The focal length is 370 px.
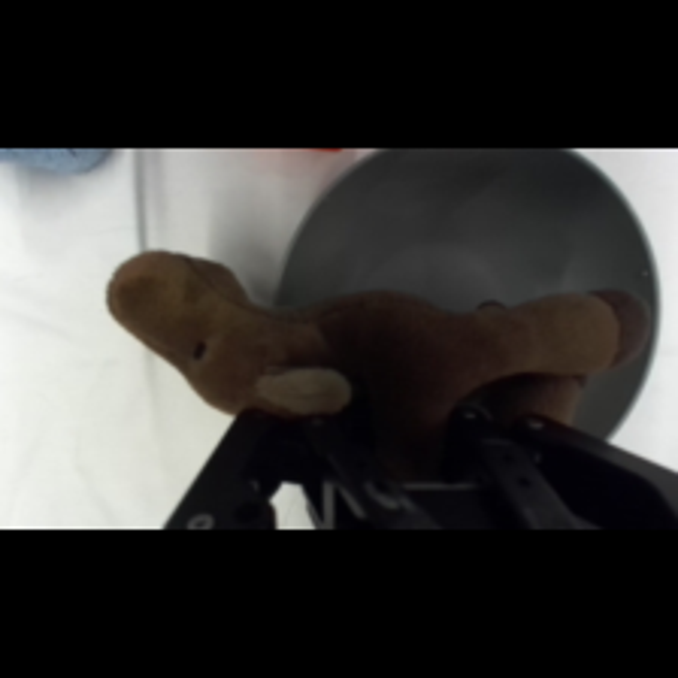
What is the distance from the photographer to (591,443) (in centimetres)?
10.4

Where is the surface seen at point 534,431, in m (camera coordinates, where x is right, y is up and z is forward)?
(0.059, -0.027, 0.111)

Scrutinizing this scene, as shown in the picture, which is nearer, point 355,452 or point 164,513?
point 355,452

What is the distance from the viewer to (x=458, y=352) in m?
0.117

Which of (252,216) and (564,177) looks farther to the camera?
(252,216)

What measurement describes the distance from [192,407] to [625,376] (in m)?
0.241

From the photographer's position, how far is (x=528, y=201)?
0.631 ft

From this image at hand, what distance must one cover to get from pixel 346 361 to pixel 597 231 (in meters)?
0.151

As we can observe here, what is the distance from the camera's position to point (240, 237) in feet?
0.722

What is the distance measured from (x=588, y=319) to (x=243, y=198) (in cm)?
18.7

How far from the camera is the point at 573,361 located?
0.396 feet

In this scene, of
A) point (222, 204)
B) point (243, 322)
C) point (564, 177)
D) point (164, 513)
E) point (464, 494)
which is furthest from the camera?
point (164, 513)

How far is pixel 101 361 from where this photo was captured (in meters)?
0.228

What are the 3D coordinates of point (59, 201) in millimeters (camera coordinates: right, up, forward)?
(-165, 84, 215)

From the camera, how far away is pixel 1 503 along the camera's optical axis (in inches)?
9.39

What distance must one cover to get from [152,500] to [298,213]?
207mm

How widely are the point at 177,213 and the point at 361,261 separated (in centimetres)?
11.4

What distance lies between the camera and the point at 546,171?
0.585ft

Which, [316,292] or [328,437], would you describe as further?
[316,292]

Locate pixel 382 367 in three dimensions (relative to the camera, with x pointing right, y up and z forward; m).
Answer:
(0.014, -0.008, 0.124)

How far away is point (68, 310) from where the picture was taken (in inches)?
8.81

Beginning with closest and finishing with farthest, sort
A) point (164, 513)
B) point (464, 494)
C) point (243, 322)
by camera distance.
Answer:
1. point (464, 494)
2. point (243, 322)
3. point (164, 513)
